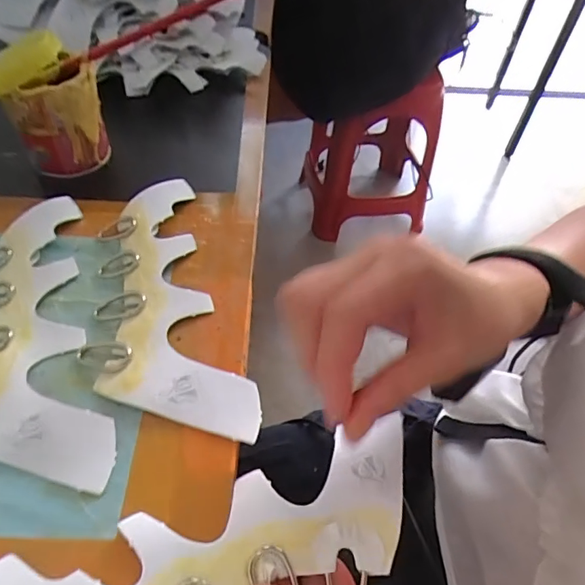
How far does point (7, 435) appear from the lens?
0.786ft

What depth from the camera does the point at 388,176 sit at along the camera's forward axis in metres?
1.774

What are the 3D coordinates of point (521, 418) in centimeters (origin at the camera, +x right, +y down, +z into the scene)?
(18.3, 10.1, 38.6)

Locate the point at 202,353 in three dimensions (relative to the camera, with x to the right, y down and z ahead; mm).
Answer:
(-54, 37, 286)

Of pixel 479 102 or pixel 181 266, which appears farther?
pixel 479 102

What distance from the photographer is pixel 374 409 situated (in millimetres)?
192

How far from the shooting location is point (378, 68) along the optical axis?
109.5 centimetres

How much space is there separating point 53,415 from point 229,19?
17.78 inches

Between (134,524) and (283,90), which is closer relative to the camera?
(134,524)

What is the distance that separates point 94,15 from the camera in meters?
0.458

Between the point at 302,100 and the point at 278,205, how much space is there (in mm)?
446

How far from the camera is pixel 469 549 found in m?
0.329

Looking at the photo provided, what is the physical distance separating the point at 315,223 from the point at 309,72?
50.9 centimetres

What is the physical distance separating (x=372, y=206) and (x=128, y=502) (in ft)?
4.192

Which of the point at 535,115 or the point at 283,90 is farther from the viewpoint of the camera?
the point at 535,115

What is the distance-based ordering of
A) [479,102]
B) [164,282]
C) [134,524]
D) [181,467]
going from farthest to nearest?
[479,102] → [164,282] → [181,467] → [134,524]

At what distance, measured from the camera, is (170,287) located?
31.2 centimetres

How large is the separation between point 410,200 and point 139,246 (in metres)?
1.211

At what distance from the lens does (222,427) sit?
25.5 centimetres

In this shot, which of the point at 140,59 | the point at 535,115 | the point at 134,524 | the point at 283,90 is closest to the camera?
the point at 134,524

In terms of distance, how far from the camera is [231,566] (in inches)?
8.26

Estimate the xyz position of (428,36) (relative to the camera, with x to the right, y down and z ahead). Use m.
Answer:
(0.296, -0.559, 1.117)

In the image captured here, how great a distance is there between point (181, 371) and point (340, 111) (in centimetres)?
107.0
